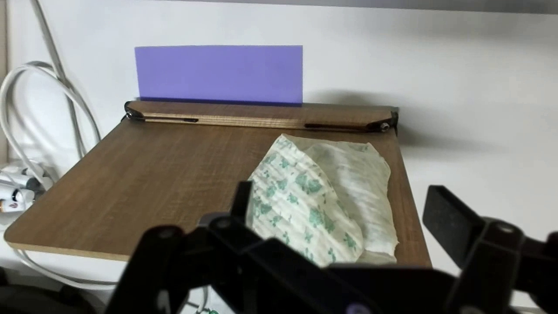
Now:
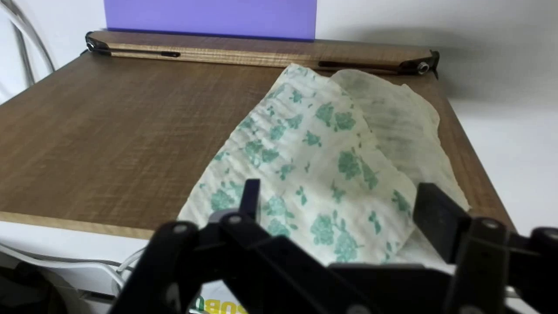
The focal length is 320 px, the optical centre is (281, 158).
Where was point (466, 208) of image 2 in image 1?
[396, 242]
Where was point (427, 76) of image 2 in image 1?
[388, 133]
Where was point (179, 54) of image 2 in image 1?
[198, 119]
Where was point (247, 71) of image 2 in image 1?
[250, 132]
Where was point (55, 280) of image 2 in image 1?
[92, 301]
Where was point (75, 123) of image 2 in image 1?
[127, 183]
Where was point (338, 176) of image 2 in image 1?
[308, 224]
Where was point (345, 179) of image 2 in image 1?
[313, 227]
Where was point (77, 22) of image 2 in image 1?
[117, 92]
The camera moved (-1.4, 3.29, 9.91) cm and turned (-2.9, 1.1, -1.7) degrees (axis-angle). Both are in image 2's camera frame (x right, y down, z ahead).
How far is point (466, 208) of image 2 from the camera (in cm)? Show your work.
In image 1: (396, 242)
Lens distortion: small
With the camera's turn undone = (396, 242) rotated by (2.9, -1.1, 1.7) degrees = (386, 228)
Parallax in x = 386 - 466 = -80 px
Pixels from centre = 386 - 281 = 105 px
Depth = (focal length * move right - pixels from centre * move ahead) / parallax = (320 * (-1.4) - 105 * 9.91) / (-80) = (-448 - 1040.55) / (-80) = -1488.55 / (-80) = 18.6 cm
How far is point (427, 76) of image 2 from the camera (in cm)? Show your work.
In image 1: (388, 133)
Lens distortion: small
With the camera's turn undone = (388, 133) rotated by (2.9, -1.1, 1.7) degrees = (383, 120)
Parallax in x = 383 - 427 = -44 px
Pixels from centre = 383 - 281 = 102 px
Depth = (focal length * move right - pixels from centre * move ahead) / parallax = (320 * (-1.4) - 102 * 9.91) / (-44) = (-448 - 1010.82) / (-44) = -1458.82 / (-44) = 33.2 cm
